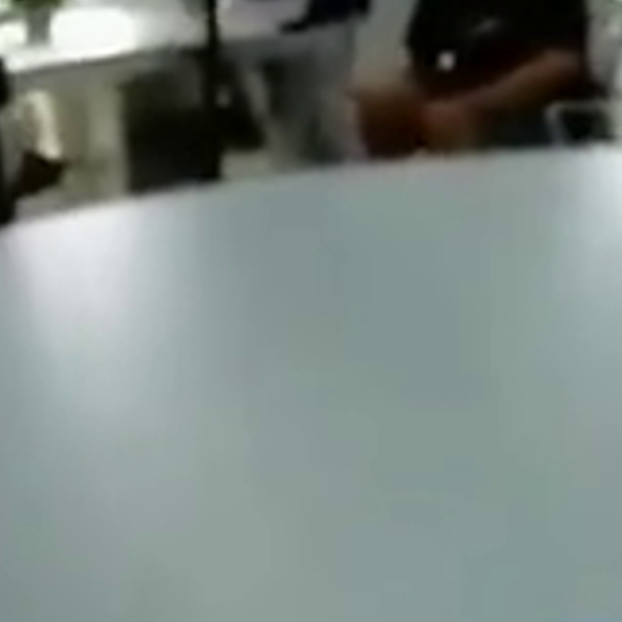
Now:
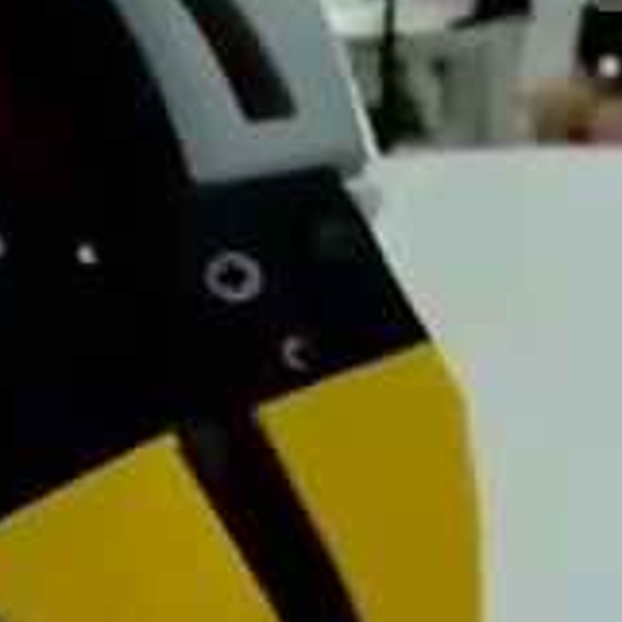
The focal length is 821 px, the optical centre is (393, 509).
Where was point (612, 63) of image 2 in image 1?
[448, 58]
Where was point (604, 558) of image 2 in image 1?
out of view
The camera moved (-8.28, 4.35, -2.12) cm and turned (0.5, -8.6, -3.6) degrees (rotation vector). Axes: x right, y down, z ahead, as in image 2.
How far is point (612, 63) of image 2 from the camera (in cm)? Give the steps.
Same point in image 1: (448, 58)
Lens distortion: too large to triangulate
Estimated depth: about 185.3 cm
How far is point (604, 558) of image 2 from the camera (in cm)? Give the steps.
Same point in image 1: out of view, so can't triangulate
Estimated depth: about 26.7 cm
